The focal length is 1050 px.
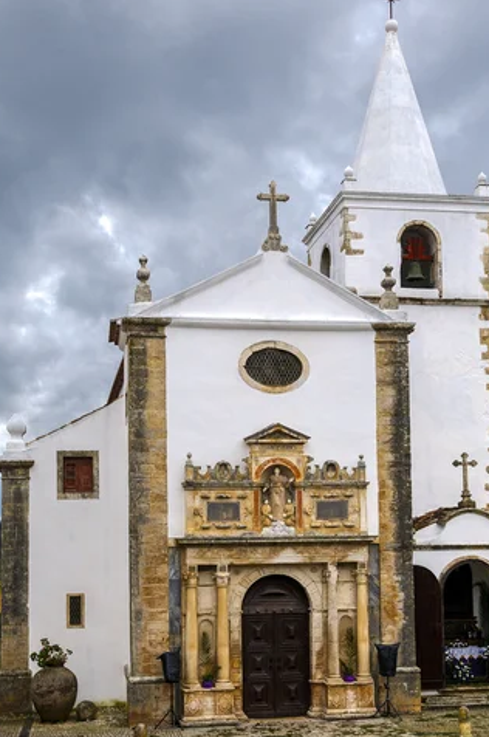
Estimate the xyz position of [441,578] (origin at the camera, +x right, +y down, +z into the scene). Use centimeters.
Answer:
(478, 508, 2524)

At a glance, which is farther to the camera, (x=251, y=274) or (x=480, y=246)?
(x=480, y=246)

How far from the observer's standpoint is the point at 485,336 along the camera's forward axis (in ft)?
95.5

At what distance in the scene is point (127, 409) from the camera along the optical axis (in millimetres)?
23623

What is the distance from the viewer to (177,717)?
22530 millimetres

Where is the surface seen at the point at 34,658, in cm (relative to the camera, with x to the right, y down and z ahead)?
(-478, 662, 2388)

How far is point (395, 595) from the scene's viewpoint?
23.9m

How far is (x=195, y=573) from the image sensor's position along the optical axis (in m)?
23.0

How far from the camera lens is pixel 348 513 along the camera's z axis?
23.9 metres

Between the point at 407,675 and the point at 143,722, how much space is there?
236 inches

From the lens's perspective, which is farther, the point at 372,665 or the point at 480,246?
the point at 480,246

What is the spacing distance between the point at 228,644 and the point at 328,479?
14.2 feet

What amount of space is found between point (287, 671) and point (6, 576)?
696 cm

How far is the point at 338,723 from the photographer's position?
2246cm

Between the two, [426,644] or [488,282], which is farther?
[488,282]

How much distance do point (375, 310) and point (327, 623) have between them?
7.36 metres

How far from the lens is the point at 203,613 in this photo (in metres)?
23.2

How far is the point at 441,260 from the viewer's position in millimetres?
29100

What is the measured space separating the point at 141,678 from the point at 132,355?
7.09m

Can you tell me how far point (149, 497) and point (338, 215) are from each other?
10627mm

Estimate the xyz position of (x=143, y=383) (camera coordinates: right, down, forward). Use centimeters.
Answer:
(-228, 33, 2361)
